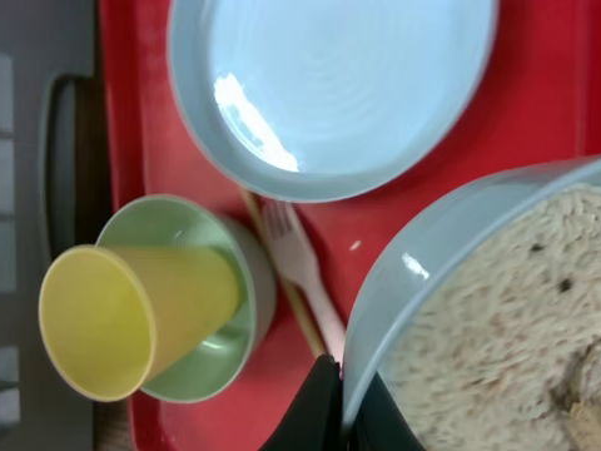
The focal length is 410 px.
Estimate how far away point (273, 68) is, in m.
0.241
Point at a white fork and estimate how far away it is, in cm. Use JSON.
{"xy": [294, 261], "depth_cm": 24.2}
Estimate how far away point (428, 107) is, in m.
0.206
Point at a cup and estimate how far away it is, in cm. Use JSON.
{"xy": [98, 315], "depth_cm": 21.7}
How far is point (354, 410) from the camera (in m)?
0.069
